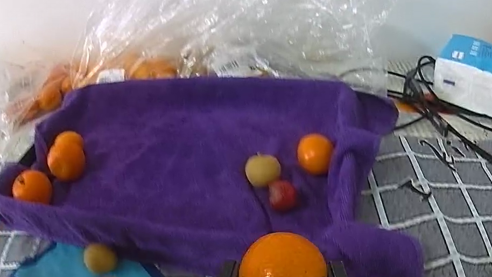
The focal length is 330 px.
### When a scanner sweeps this picture from top to bottom, does it reach the red fruit at (282, 194) later than the smaller orange at (316, 148)?
yes

### With y measured upward from the image's bottom edge, which of the smaller orange at (316, 148) or the red fruit at (282, 194) comes first when sorting by y descending?
the smaller orange

